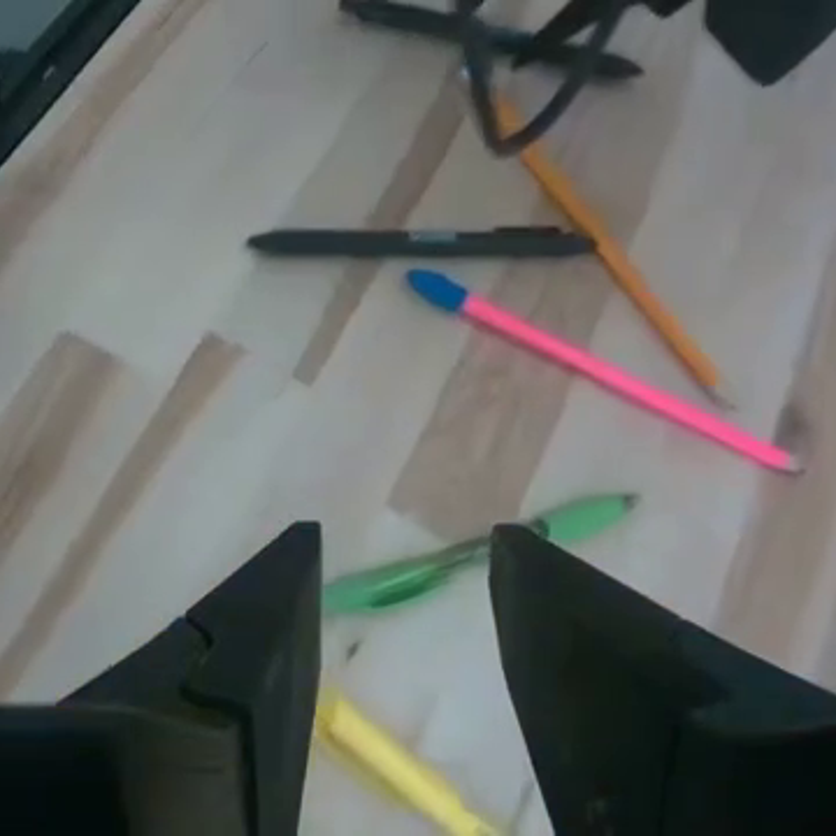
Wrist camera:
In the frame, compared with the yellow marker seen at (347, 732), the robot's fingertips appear higher.
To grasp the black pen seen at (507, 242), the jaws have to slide right.
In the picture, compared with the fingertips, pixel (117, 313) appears higher.
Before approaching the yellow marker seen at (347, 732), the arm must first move 0.7 centimetres left and 12.1 centimetres down.
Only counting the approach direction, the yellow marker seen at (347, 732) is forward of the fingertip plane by 9.5 centimetres.
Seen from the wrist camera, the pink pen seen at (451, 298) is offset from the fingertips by 3.4 centimetres right.
